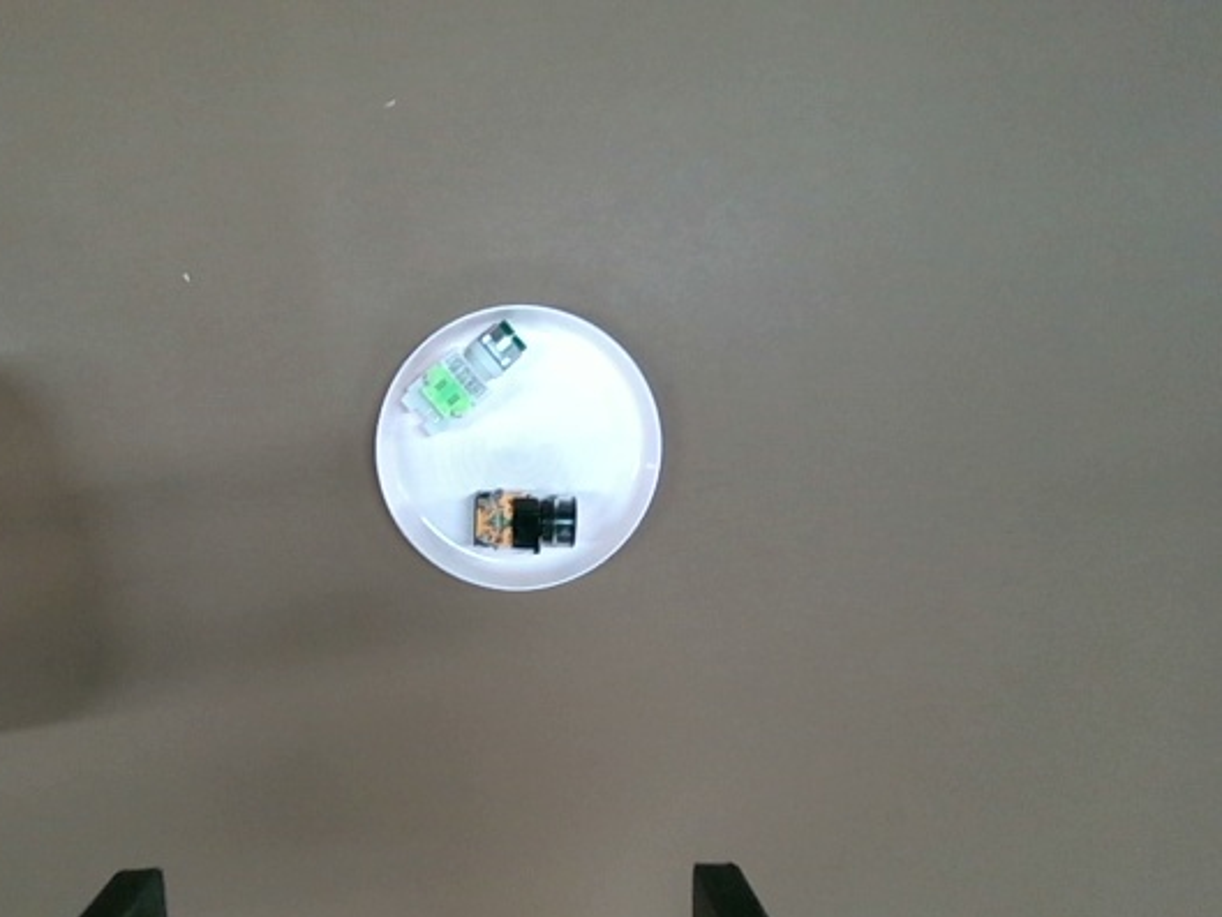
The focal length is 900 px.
how wide would u say the plate located at (567, 426) is
Answer:
Roughly 18.6 cm.
Please report the distance between the lens and the plate located at (567, 426).
Answer:
The plate located at (567, 426) sits about 58.7 cm away.
